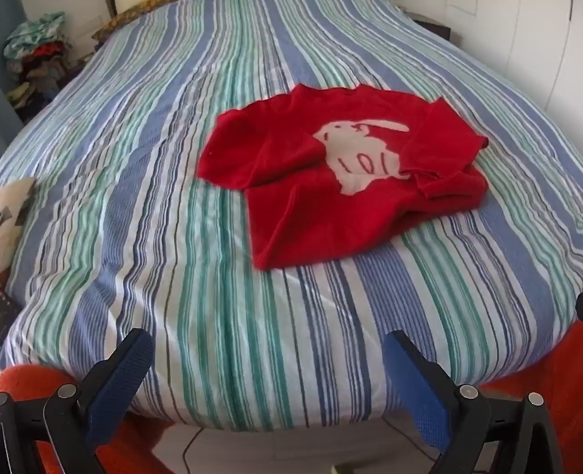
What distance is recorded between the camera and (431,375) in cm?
7.4

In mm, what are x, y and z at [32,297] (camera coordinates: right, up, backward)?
(-344, -76, -244)

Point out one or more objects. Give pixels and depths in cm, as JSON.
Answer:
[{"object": "small red sweater", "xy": [314, 183], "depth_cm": 33.2}, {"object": "striped bedspread", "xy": [161, 179], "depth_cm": 37.2}]

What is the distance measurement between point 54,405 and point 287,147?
381 millimetres

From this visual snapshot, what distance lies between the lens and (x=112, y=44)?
95.0 centimetres

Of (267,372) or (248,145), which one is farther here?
(248,145)

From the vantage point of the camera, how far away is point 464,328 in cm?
23.1

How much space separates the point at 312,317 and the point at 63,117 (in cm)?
90.3

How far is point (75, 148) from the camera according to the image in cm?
44.6

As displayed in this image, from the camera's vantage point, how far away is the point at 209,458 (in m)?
0.616

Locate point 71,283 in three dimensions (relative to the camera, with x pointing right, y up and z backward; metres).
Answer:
(-0.267, -0.053, -0.259)

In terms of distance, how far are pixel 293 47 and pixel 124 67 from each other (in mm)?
677

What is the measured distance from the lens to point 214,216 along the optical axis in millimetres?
325

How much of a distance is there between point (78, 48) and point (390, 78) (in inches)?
81.77

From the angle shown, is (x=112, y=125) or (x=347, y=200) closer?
(x=347, y=200)

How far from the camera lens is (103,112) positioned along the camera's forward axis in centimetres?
53.9

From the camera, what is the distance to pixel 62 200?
35.1 cm

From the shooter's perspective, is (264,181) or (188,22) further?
(188,22)
